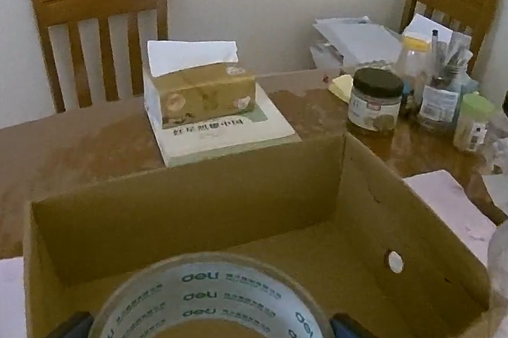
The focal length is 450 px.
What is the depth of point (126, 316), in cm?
14.2
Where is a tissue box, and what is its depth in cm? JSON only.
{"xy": [212, 91], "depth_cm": 55.5}
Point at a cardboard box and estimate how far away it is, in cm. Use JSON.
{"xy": [319, 209], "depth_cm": 44.0}
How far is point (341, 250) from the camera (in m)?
0.43
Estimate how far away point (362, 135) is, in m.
0.59
